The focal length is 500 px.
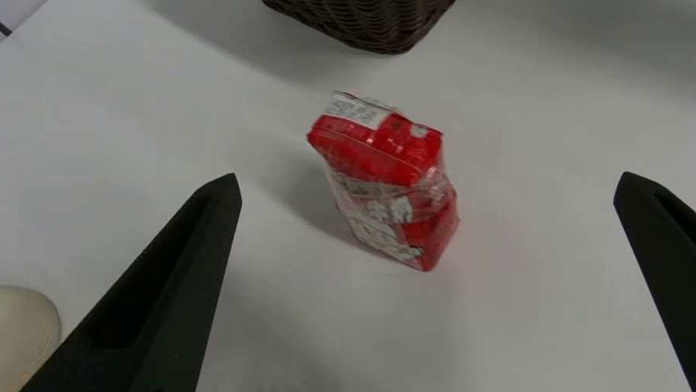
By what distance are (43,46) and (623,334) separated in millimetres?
464

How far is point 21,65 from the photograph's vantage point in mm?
424

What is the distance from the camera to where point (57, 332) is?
29.1 cm

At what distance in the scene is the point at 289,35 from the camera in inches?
13.97

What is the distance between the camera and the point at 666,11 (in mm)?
274

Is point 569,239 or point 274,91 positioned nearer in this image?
point 569,239

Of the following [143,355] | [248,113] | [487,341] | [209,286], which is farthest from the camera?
[248,113]

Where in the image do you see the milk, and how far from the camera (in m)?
(390, 180), 0.182 m

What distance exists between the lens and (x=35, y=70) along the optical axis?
417 mm

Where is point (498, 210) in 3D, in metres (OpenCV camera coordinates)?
(0.078, 0.007, 0.251)

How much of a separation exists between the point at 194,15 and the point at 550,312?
0.331m

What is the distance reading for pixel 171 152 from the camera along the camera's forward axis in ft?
1.102

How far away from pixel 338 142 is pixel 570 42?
17.9 cm

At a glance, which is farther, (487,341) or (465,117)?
(465,117)

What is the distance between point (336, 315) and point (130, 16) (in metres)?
0.309

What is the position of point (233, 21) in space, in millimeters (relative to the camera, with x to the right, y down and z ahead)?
(-83, -127, 378)

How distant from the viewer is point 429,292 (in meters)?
0.242

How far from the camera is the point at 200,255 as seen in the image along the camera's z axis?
0.098 meters
